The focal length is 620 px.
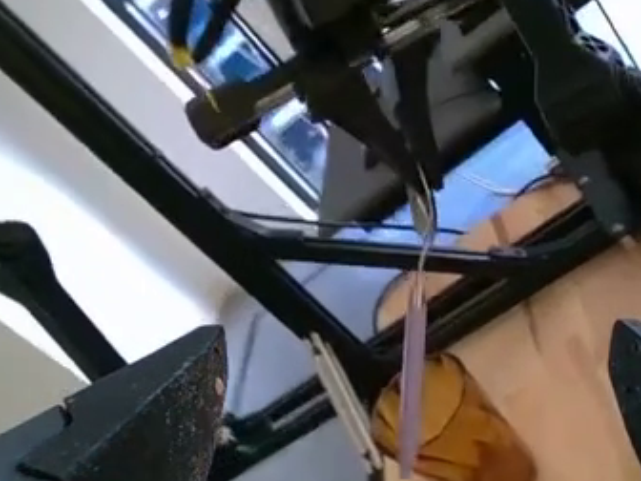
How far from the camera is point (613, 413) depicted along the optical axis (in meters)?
0.459

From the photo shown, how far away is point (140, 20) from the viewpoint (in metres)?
3.616

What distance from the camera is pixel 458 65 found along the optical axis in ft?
2.906

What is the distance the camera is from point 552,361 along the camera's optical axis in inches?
21.33

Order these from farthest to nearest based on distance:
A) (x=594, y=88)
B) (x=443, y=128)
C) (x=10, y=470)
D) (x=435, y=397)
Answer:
(x=443, y=128) → (x=594, y=88) → (x=435, y=397) → (x=10, y=470)

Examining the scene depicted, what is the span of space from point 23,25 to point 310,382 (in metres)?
0.500

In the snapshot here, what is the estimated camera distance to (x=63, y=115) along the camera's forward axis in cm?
55.7

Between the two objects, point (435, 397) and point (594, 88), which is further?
point (594, 88)

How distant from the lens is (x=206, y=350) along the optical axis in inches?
3.75

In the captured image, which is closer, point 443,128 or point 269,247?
point 269,247

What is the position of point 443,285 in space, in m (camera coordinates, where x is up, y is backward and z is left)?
(-0.054, -0.733, -0.149)

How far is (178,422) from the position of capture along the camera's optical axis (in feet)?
0.281

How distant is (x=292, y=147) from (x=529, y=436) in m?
3.242

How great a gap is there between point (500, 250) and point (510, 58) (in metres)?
0.378

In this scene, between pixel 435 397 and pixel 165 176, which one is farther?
pixel 165 176

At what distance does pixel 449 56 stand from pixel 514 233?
32.0 centimetres

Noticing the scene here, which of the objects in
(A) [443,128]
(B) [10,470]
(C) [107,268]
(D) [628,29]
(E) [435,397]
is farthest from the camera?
(C) [107,268]

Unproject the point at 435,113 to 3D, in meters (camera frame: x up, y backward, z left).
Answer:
(0.206, -0.994, -0.189)

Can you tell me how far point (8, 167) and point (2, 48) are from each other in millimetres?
3039

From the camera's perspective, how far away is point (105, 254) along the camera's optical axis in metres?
3.426

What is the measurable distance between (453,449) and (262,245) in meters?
0.281

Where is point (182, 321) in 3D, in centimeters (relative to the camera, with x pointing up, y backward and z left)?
(-46.7, -359.7, 78.5)

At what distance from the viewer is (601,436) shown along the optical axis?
451 millimetres
